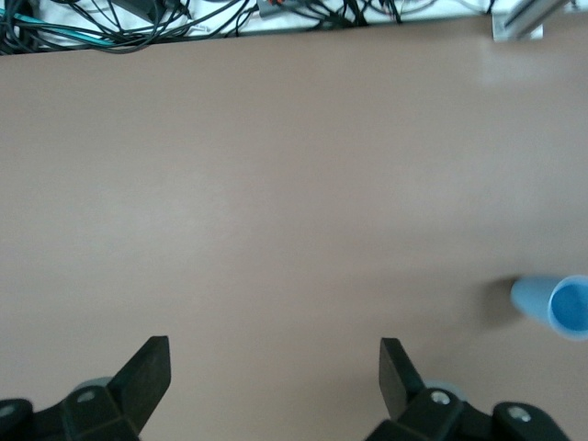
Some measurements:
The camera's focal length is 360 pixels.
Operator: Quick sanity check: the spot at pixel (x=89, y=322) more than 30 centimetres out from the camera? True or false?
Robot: True
